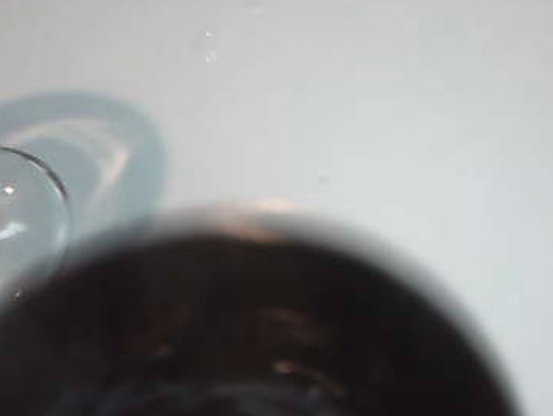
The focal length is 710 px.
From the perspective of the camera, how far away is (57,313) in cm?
20.3

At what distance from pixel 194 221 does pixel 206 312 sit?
0.098 ft

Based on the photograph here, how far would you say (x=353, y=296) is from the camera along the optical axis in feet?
0.636

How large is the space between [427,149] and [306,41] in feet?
0.215

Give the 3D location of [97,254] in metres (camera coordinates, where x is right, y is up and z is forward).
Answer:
(-0.051, -0.013, 0.212)

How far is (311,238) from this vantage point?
20.6cm

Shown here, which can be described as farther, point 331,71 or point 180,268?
point 331,71

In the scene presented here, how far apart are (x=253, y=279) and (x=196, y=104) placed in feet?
0.235

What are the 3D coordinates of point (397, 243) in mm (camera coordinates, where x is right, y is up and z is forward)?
(35, -10, 201)

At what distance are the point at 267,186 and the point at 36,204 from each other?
2.71 inches

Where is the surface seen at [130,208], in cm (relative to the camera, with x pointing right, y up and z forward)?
(-4.4, 0.0, 22.0)

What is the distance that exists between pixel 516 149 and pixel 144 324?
0.122 metres

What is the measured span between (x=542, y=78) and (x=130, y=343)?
0.508 feet

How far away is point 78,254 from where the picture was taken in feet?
0.697

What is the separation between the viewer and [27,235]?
21.5 cm

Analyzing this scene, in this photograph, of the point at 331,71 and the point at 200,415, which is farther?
the point at 331,71

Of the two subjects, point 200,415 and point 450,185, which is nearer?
point 200,415

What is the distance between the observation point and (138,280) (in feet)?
0.678

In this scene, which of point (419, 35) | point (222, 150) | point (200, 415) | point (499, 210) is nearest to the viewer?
point (200, 415)

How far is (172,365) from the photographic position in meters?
0.191

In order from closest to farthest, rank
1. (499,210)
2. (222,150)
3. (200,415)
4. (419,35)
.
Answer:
(200,415), (499,210), (222,150), (419,35)

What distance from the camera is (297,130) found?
231 millimetres

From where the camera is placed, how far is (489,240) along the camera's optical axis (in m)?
0.198
